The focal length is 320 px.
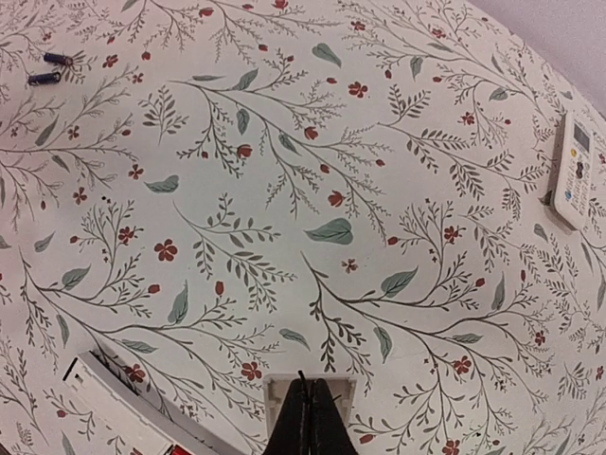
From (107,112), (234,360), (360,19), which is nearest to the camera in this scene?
(234,360)

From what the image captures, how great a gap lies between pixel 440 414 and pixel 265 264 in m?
0.183

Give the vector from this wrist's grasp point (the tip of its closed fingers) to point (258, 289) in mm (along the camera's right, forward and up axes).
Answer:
(-33, 126, 8)

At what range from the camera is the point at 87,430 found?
184 mm

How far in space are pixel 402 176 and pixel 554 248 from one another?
0.571ft

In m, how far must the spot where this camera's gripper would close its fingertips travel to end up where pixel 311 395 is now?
0.013

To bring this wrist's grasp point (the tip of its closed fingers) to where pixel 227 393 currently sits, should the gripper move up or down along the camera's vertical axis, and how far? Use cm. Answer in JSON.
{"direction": "down", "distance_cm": 6.7}

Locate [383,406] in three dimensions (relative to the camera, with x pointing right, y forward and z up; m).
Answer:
(0.058, 0.210, -0.134)

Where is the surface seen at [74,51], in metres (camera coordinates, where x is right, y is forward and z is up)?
(-0.241, 0.245, 0.182)

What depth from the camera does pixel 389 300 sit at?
22.5 cm

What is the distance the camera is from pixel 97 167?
225 millimetres

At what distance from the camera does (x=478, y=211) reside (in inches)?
9.63

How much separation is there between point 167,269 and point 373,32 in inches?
11.02

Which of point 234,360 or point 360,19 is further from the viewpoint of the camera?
point 360,19

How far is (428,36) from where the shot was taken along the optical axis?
0.278 m

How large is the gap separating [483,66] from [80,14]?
454mm

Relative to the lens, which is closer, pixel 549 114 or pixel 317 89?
pixel 317 89

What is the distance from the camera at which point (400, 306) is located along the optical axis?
225 mm

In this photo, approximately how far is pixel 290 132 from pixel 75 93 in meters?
0.214

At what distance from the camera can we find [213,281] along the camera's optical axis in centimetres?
21.7

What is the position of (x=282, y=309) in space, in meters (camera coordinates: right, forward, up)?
(-0.015, 0.218, -0.058)

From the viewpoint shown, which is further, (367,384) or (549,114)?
(549,114)

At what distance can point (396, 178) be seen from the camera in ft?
0.797

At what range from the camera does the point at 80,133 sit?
0.229 m

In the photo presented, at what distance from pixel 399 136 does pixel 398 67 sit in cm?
7.5

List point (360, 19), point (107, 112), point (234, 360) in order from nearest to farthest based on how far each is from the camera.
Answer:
point (234, 360)
point (107, 112)
point (360, 19)

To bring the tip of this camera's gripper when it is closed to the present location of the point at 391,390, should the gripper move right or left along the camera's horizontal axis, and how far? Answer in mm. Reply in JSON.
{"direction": "right", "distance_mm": 63}
